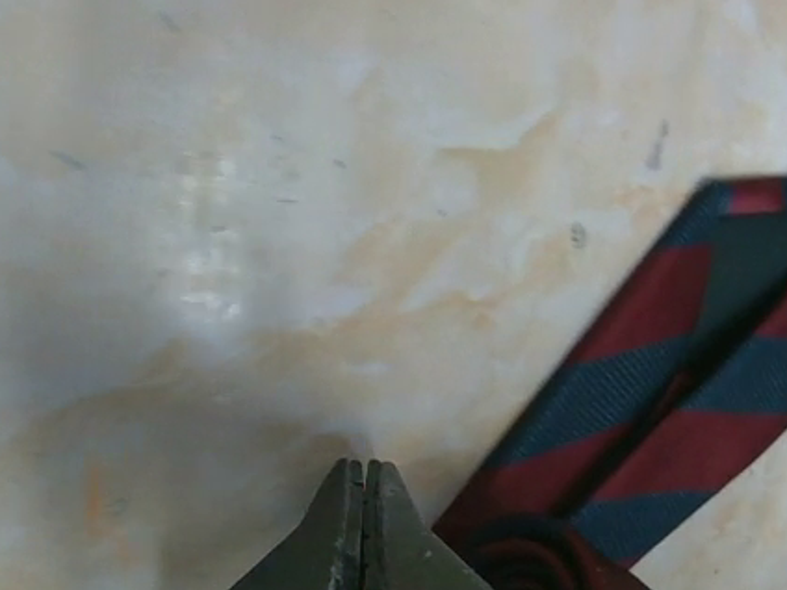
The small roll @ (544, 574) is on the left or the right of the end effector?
right
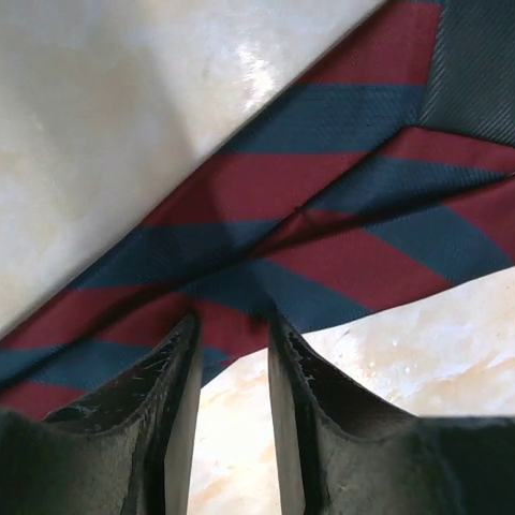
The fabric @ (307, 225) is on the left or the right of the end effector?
right
